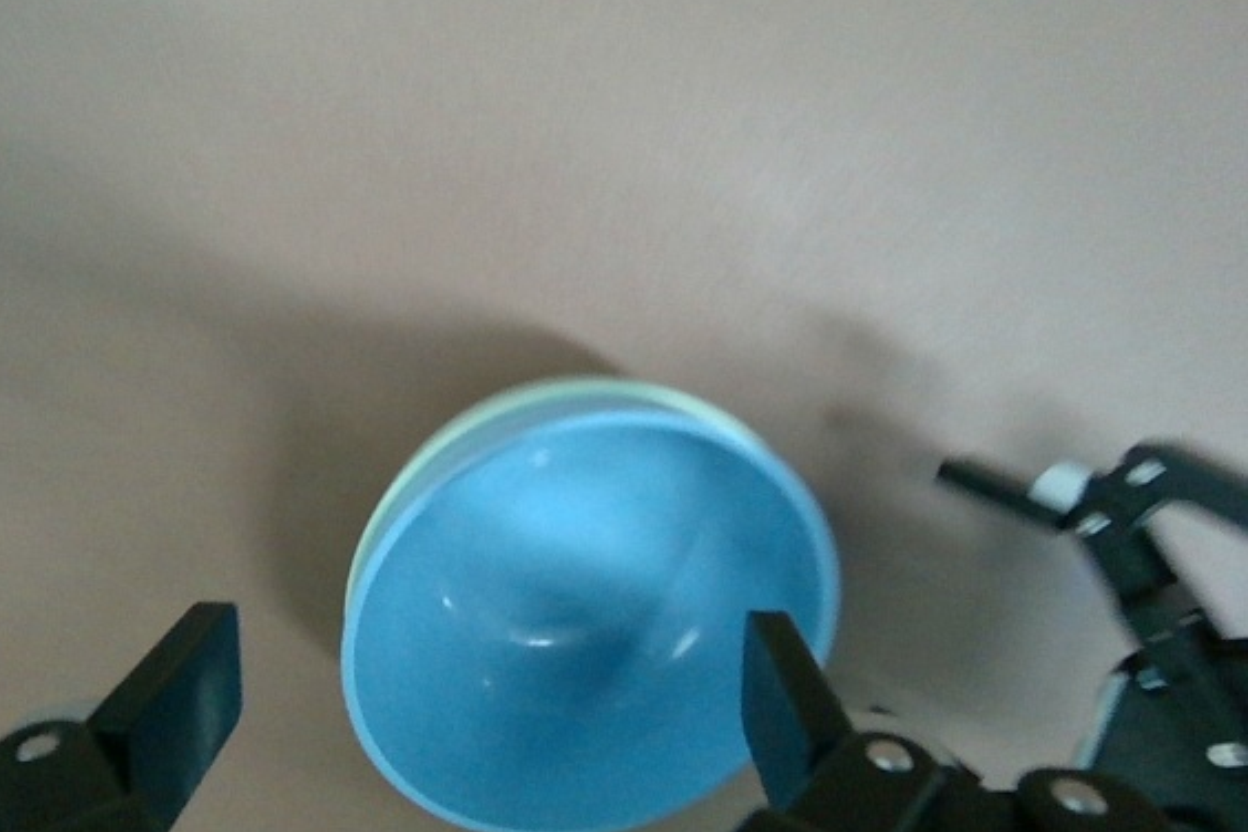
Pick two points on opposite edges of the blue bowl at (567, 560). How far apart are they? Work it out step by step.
Real size ≈ 13.3 cm
Opposite edges: (427, 808), (726, 416)
Size in pixels = √((726 - 427)² + (808 - 416)²) = 493 px
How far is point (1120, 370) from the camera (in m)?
0.31
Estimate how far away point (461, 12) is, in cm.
24.8
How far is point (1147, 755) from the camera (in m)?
0.22
